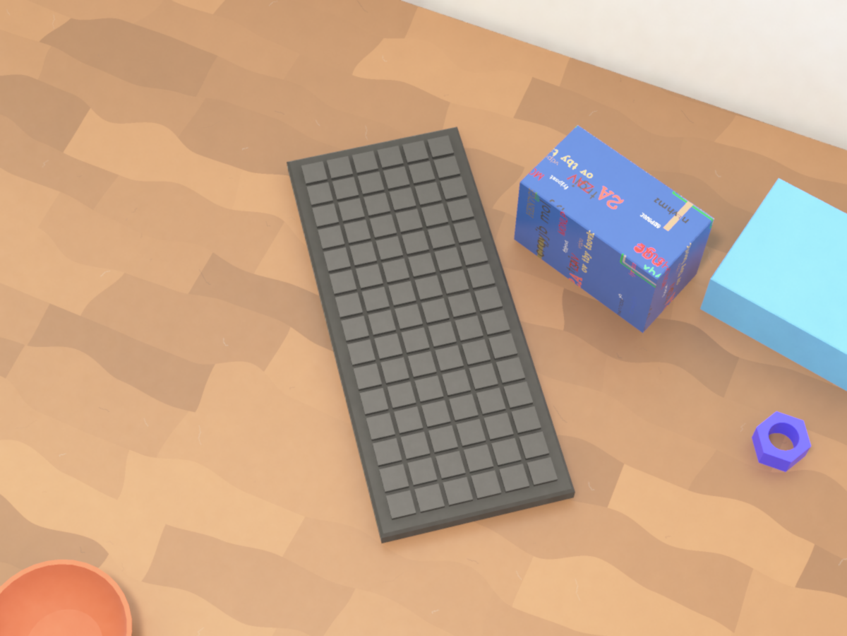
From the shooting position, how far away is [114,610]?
91.9 cm

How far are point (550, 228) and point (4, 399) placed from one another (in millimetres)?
392

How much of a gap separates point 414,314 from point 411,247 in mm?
54

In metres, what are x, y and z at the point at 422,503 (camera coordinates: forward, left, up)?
(0.954, 0.001, -0.120)

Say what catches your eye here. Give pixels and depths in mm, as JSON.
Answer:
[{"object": "keyboard", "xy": [425, 336], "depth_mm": 1012}]

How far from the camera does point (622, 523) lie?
3.166 feet

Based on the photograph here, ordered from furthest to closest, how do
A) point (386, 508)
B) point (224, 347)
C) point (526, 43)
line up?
1. point (526, 43)
2. point (224, 347)
3. point (386, 508)

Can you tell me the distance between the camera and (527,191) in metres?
1.006

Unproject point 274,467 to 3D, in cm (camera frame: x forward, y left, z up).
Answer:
(98.4, 9.9, -9.9)

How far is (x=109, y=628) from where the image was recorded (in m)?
0.923

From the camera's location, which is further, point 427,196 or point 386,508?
point 427,196

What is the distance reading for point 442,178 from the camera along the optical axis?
3.533 ft

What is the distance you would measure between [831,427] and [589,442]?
164mm

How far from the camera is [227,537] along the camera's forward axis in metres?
0.961

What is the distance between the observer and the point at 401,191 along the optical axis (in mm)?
1069

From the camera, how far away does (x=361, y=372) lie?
3.278 feet

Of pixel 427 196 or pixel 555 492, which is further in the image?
pixel 427 196

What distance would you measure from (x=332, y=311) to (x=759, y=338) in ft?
0.972
